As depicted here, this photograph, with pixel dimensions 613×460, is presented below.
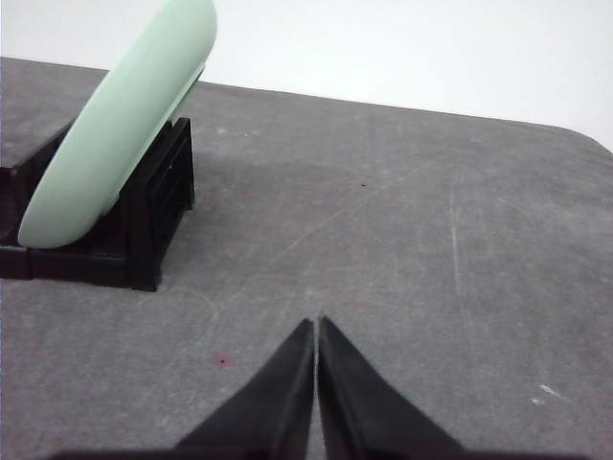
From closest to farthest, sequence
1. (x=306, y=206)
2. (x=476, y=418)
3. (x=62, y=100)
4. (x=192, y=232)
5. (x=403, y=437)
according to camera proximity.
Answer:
1. (x=403, y=437)
2. (x=476, y=418)
3. (x=192, y=232)
4. (x=306, y=206)
5. (x=62, y=100)

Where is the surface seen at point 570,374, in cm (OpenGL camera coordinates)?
(16.0, -9.1, -27.2)

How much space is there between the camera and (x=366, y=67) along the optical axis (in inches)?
26.09

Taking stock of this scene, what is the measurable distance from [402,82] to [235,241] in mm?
448

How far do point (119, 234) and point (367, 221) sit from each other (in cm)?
20.8

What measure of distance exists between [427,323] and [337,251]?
0.305 ft

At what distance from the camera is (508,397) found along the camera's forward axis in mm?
253

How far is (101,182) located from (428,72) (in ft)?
1.860

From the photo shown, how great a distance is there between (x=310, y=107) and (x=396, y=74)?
0.471 ft

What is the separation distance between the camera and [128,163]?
0.743 ft

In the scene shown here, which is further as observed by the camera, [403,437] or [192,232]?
[192,232]

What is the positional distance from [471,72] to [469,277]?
435 millimetres

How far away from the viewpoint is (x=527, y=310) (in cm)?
31.8

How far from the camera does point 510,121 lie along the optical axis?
702 mm

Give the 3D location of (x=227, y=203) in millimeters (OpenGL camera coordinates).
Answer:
(-79, 23, -392)

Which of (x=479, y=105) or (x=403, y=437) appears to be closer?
(x=403, y=437)

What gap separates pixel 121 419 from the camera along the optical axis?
0.214 m

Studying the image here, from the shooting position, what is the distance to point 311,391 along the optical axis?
9.9 centimetres

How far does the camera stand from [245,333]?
269 mm

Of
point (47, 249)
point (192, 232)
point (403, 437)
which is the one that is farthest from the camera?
point (192, 232)

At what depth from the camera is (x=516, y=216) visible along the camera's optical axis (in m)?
0.437

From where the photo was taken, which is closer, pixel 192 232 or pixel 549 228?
pixel 192 232

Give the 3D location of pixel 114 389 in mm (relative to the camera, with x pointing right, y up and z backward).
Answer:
(-105, -84, -228)
